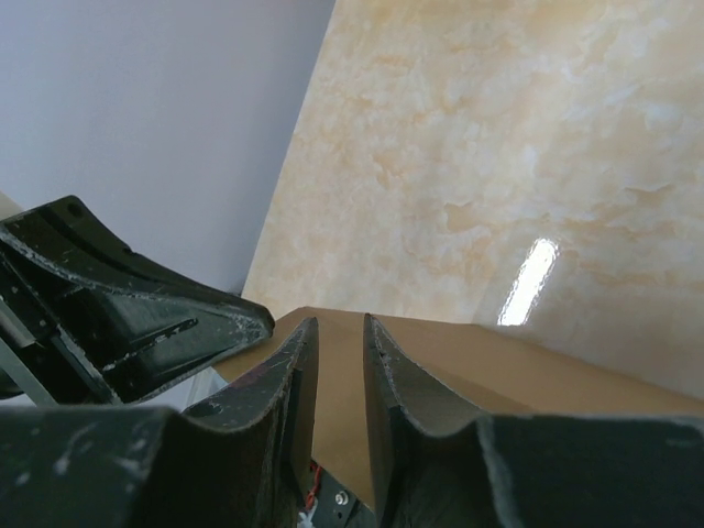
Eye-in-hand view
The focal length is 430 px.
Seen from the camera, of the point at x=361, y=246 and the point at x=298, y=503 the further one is the point at x=361, y=246.
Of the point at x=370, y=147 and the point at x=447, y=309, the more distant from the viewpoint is the point at x=370, y=147.
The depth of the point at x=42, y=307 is 18.3 centimetres.
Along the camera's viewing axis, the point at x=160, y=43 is 52.4 centimetres out.
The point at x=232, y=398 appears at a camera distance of 8.0 centimetres.
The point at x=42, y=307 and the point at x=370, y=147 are 38.0 centimetres apart.
